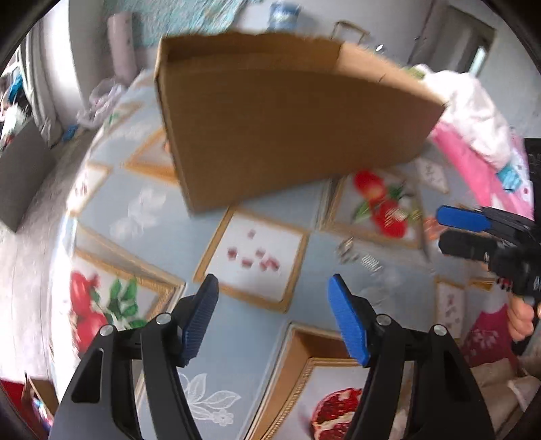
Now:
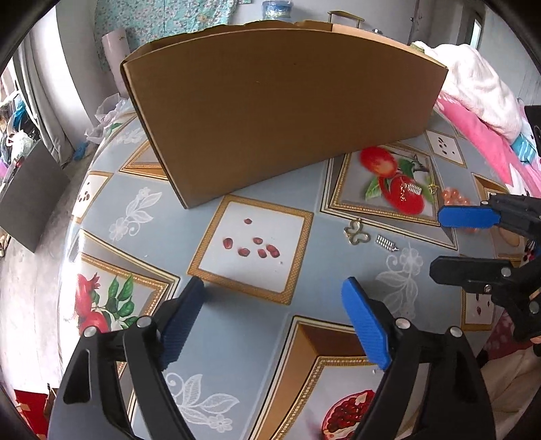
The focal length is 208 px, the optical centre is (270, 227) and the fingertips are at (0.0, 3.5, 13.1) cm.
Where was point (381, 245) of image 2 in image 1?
[366, 264]
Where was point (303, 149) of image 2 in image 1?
[306, 171]
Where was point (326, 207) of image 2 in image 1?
[321, 227]
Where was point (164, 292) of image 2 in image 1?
[171, 295]
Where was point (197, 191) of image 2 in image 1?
[205, 199]
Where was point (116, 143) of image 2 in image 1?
[117, 136]
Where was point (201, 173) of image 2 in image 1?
[213, 185]
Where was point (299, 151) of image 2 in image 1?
[302, 172]
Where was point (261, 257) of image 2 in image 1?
[262, 268]
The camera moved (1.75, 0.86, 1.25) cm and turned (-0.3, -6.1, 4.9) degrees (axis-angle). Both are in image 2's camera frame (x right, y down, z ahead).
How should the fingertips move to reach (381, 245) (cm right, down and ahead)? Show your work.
Match in image 1: (366, 264)
Lens distortion: large, but it has little effect on this depth
Without the rotation = (366, 264) rotated by (0.3, 6.1, -4.9) degrees = (397, 255)
Parallax in x = 397 − 381 = 16 px
Pixels from centre = 397 − 270 = 127 px
Depth = (focal length × move right − pixels from centre × move ahead) ÷ parallax = (208 × 1.75 − 127 × 1.25) ÷ 16 = (364 − 158.75) ÷ 16 = 205.25 ÷ 16 = 12.8 cm
Right of the camera ≈ 7.6 cm
Down from the camera ≈ 1.2 cm
Offset = (right, down, depth) − fingertips = (7.6, 1.2, 12.8) − (0.0, 3.5, 13.1) = (7.6, -2.3, -0.3) cm
Would the fingertips close on that exact spot? no
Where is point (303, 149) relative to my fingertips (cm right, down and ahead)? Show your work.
Match in image 1: (306, 171)
Lens distortion: small
Without the rotation = (306, 171) rotated by (0.3, 6.1, -4.9) degrees = (324, 165)
Parallax in x = 324 − 303 = 21 px
Pixels from centre = 324 − 270 = 54 px
Depth = (focal length × move right − pixels from centre × move ahead) ÷ parallax = (208 × 1.75 − 54 × 1.25) ÷ 21 = (364 − 67.5) ÷ 21 = 296.5 ÷ 21 = 14.1 cm
Right of the camera ≈ 2.4 cm
Down from the camera ≈ -5.6 cm
Offset = (right, down, depth) − fingertips = (2.4, -5.6, 14.1) − (0.0, 3.5, 13.1) = (2.4, -9.1, 1.0) cm
Would the fingertips close on that exact spot? no
